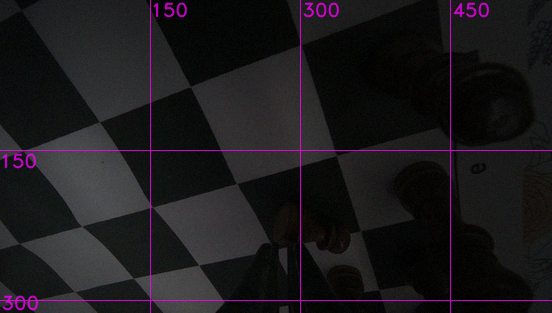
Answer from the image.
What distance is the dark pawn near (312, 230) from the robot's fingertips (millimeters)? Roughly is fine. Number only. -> 16
